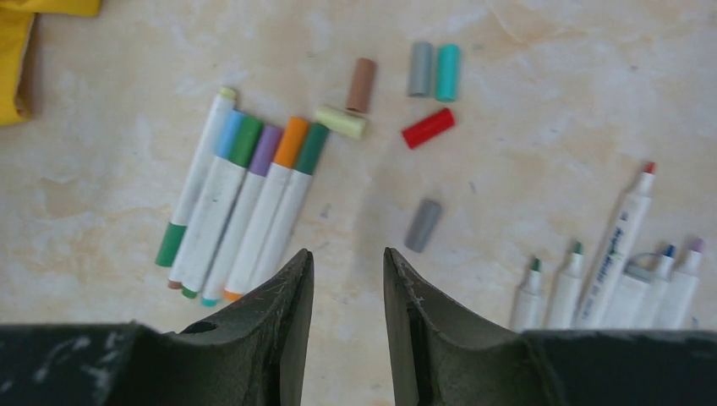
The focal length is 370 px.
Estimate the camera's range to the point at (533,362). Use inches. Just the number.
1.3
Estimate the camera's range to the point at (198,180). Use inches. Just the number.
9.1
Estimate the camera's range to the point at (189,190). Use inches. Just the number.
9.1
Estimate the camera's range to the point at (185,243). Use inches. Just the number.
9.2
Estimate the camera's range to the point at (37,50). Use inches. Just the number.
9.8
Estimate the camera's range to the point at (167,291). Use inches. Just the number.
9.7
